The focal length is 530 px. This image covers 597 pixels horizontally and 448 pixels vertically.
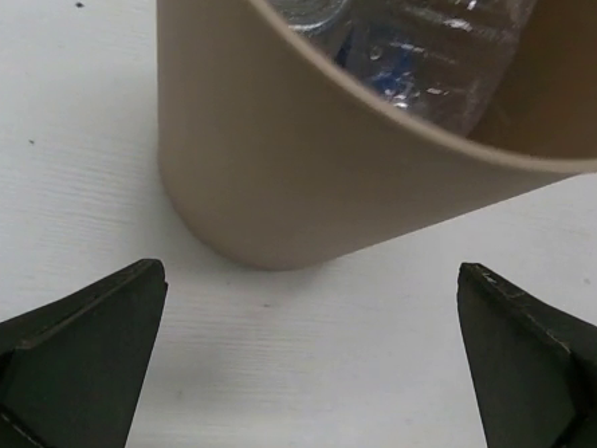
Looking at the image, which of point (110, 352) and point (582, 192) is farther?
point (582, 192)

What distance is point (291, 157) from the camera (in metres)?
0.16

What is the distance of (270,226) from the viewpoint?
240 mm

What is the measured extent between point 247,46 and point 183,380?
24.1 centimetres

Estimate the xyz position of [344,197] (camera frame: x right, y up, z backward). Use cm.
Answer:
(1.5, 0.9, -17.6)

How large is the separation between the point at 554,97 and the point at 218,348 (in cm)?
23.4

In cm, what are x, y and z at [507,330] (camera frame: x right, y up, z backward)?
(4.3, -2.2, -10.6)

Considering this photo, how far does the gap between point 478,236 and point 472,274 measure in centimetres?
29.0

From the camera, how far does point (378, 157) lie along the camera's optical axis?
0.14 m

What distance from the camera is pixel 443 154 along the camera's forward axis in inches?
4.94

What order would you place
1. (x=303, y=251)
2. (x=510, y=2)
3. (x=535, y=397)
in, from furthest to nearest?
(x=303, y=251) > (x=510, y=2) > (x=535, y=397)

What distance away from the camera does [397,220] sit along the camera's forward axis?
19.2 centimetres

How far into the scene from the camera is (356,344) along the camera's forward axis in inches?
14.00

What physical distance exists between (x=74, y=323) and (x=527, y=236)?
15.59 inches

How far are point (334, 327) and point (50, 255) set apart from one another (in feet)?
0.59

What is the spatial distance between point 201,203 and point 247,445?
0.15 metres

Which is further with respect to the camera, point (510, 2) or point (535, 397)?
point (510, 2)

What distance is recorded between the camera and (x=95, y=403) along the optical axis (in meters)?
0.11

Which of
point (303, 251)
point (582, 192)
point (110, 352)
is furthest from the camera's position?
point (582, 192)

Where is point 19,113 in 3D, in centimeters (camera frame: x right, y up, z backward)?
(-17.0, 6.8, -32.8)

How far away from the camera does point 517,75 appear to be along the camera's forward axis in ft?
0.81

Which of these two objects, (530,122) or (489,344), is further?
(530,122)

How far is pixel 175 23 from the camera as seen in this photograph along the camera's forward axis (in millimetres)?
160
